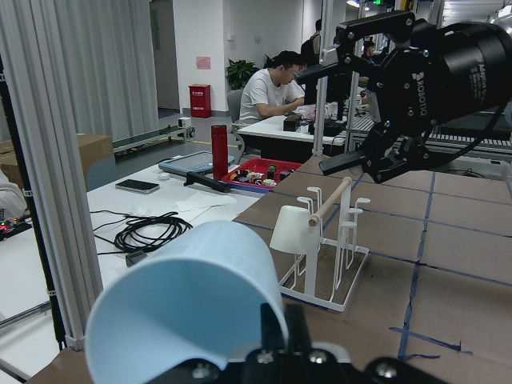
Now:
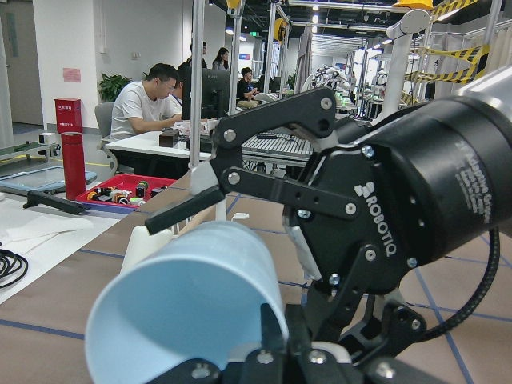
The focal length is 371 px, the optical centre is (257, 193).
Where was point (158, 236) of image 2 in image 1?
[300, 214]
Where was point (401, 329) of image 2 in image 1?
moved
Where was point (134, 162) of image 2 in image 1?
[259, 144]
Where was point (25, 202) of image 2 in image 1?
[184, 181]
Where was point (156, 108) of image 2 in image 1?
[279, 93]
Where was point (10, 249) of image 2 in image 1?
[181, 217]
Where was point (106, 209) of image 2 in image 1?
[245, 188]
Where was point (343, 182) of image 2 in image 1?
moved
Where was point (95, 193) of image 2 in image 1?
[236, 174]
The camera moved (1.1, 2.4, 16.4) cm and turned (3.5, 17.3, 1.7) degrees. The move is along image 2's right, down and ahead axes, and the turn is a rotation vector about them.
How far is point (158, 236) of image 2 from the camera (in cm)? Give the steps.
Same point in image 1: (300, 214)
Lens distortion: small
Corrected for the turn = (300, 214) rotated by (-3.5, -17.3, -1.7) degrees = (188, 238)
Disparity in x = 188 − 158 = 30 px
Pixels from centre = 188 − 257 = -69 px
Depth = (focal length × move right − pixels from centre × move ahead) / disparity = (371 × 1.1 − (-69) × 16.4) / 30 = (408.1 − (-1131.6)) / 30 = 1539.7 / 30 = 51.3 cm
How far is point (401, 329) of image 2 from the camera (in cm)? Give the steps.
Same point in image 1: it moved, so can't triangulate
Depth ≈ 19.1 cm
